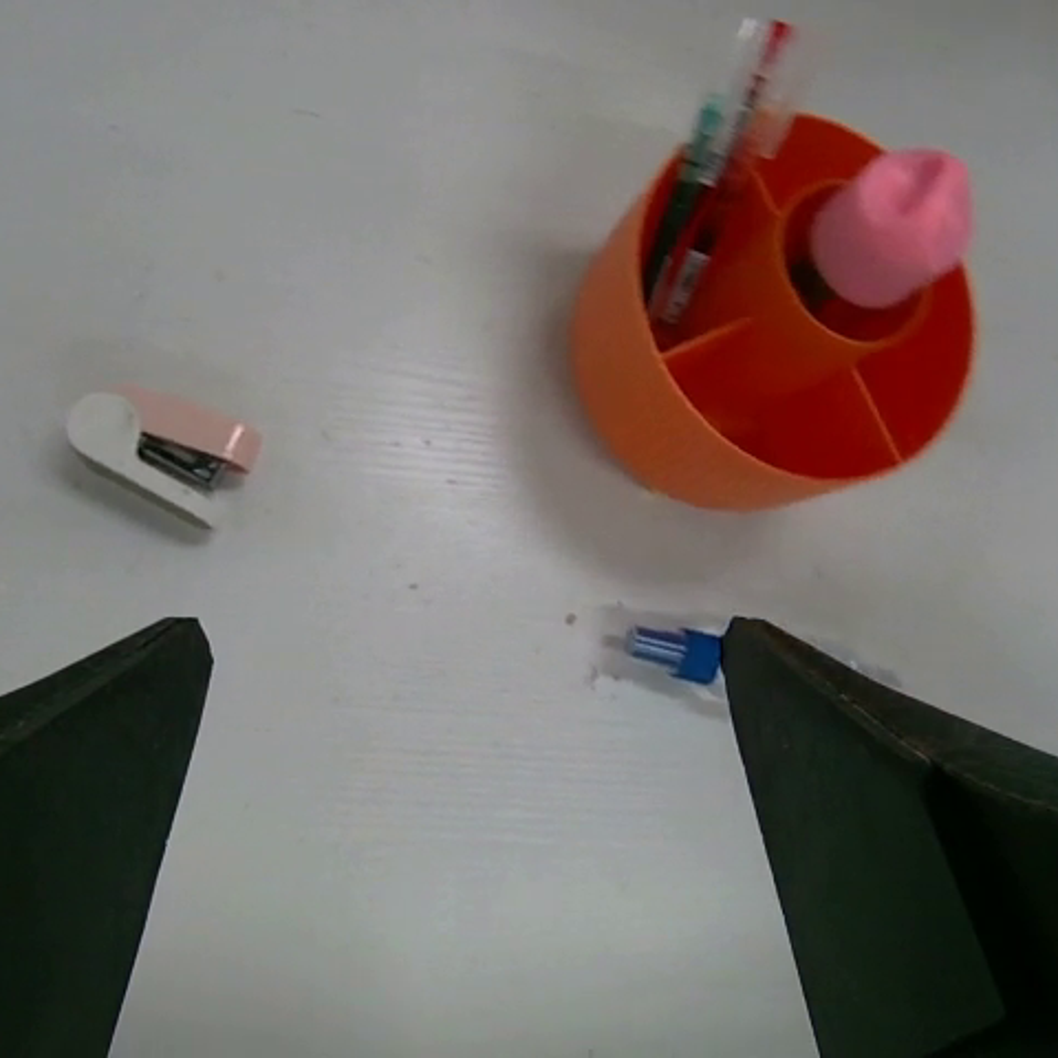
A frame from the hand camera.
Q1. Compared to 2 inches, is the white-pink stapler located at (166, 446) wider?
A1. no

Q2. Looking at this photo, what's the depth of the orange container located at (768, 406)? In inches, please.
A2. Roughly 13.9 inches from the viewpoint.

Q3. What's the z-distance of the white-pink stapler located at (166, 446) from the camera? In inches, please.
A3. 12.8 inches or so.

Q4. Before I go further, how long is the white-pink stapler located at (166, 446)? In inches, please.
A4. 2.3 inches end to end.

